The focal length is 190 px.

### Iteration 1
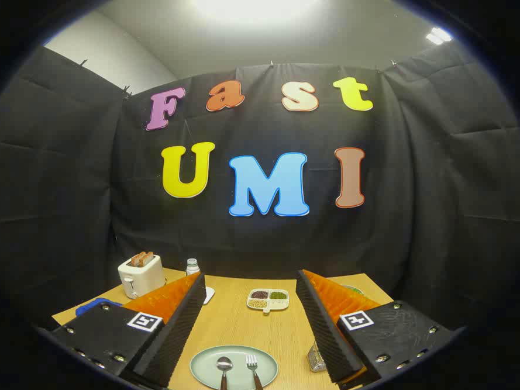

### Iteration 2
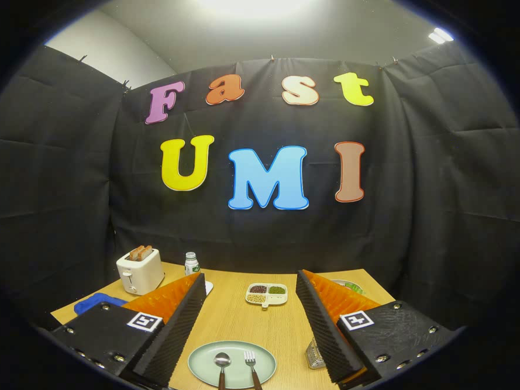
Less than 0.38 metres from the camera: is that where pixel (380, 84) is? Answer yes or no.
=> No
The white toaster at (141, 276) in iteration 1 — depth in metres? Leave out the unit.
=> 0.561
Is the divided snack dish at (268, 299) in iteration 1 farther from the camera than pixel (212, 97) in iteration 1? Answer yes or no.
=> No
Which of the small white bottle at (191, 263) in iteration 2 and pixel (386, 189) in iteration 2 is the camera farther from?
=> pixel (386, 189) in iteration 2
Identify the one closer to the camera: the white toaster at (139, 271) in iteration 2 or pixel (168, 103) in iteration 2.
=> white toaster at (139, 271) in iteration 2
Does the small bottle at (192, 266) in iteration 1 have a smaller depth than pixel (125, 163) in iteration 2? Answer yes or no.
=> Yes
